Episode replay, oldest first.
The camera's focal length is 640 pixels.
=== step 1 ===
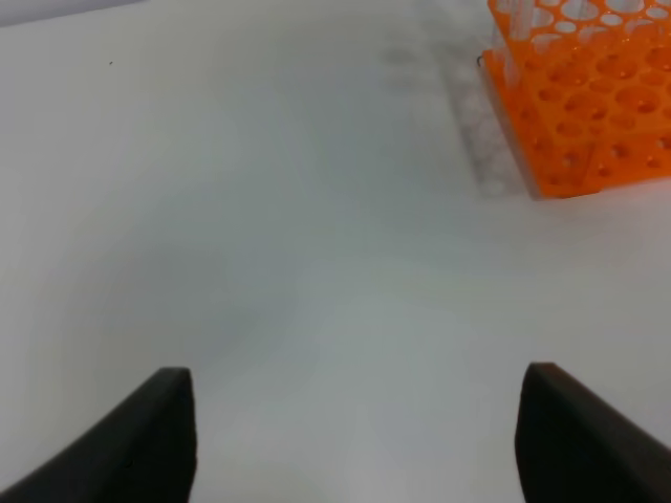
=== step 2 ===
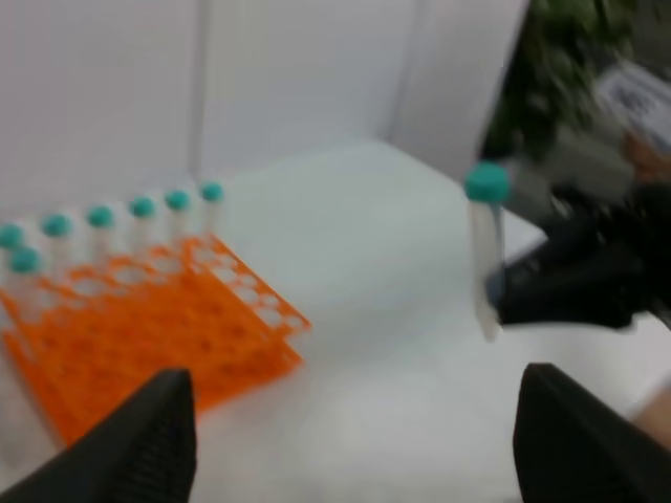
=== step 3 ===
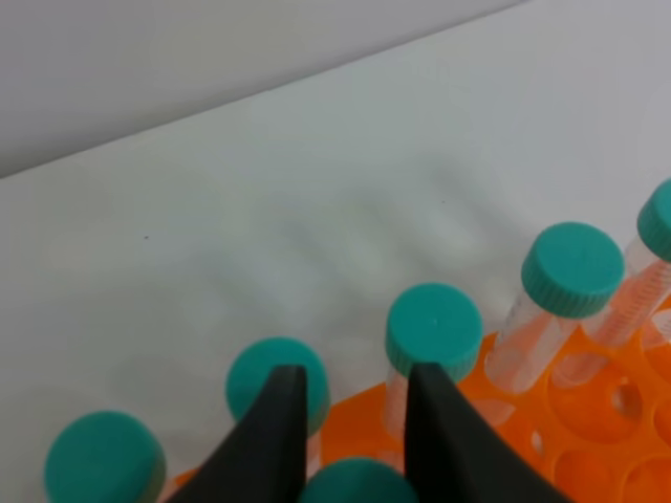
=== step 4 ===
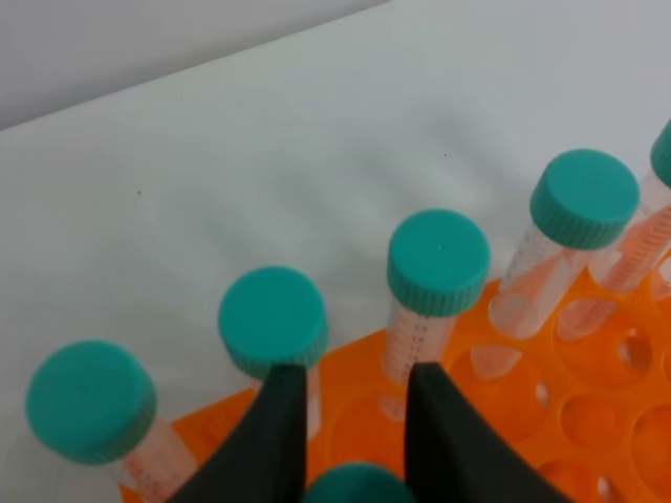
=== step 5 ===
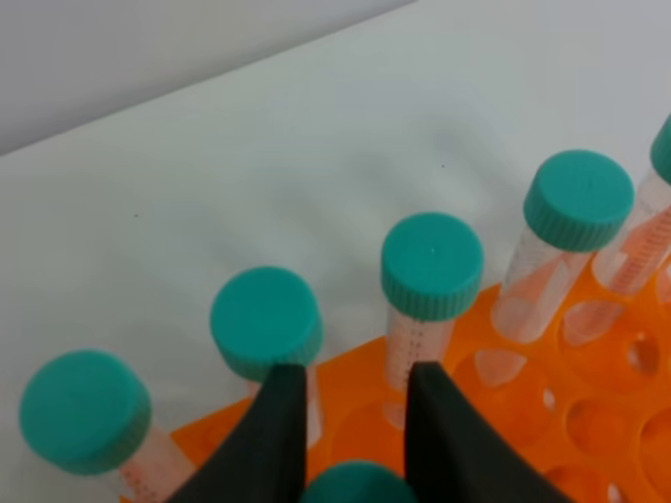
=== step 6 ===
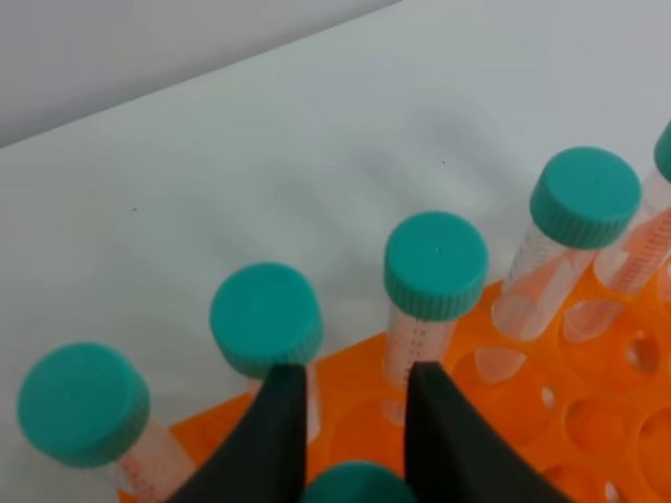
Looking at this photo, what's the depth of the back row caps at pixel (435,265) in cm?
12
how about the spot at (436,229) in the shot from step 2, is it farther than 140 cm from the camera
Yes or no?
no
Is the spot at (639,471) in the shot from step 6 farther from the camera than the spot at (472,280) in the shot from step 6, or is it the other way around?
spot at (639,471) in the shot from step 6
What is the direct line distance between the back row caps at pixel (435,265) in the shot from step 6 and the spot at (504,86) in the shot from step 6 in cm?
23
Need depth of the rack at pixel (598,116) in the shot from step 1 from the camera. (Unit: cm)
42
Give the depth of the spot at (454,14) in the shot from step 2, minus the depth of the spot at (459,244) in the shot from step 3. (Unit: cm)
69
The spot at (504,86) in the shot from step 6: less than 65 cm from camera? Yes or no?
yes
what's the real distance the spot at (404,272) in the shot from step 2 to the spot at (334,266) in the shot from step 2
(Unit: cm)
8
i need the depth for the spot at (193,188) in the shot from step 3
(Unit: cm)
31
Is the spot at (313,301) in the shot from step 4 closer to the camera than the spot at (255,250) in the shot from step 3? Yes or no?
yes
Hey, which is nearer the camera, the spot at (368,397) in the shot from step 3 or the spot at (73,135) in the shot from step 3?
spot at (368,397) in the shot from step 3
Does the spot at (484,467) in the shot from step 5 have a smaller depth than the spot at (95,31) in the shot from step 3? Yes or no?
yes
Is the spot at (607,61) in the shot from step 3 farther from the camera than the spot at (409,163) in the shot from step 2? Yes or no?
no
